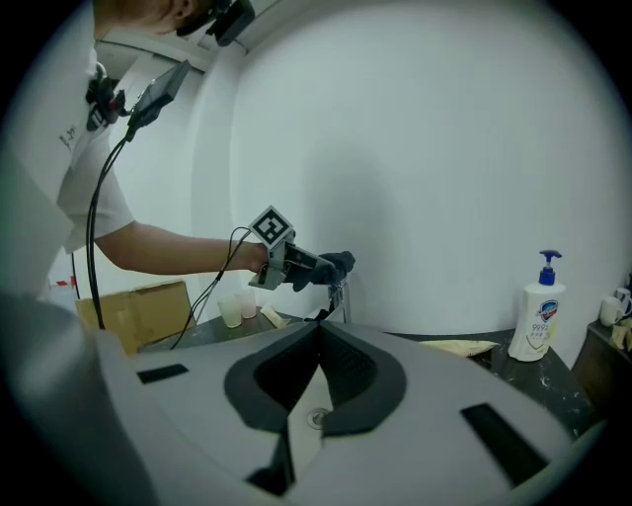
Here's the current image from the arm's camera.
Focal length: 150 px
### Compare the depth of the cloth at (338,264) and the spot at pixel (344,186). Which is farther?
the spot at pixel (344,186)

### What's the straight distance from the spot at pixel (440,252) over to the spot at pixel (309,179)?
~421 mm

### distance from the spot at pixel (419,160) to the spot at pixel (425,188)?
~73 mm

